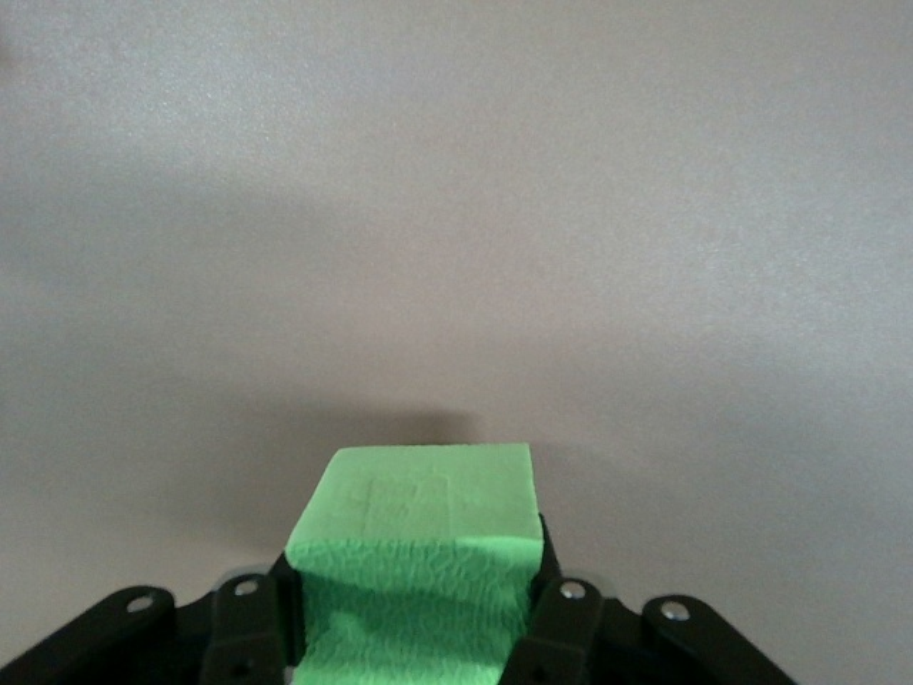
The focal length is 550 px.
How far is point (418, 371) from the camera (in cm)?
20.7
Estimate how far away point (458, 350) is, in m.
0.20
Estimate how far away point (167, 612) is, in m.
0.10
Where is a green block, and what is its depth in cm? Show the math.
Location: (414, 545)
Opposite edges: (297, 568), (540, 563)
Size in pixels = sqrt((540 - 297)^2 + (568 - 563)^2) = 243 px
True size: about 5.4 cm
Distance = focal length * true size / size in pixels = 550 * 5.4 / 243 = 12.2 cm
